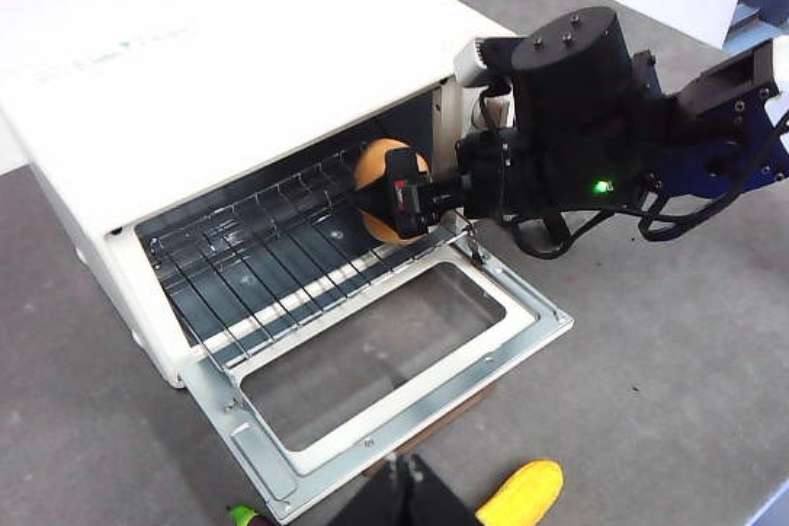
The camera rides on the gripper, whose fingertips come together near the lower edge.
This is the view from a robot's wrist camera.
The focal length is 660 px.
[INFO] Euclidean distance to the cream-white Toshiba oven from fingertips (centimeters): 38.7
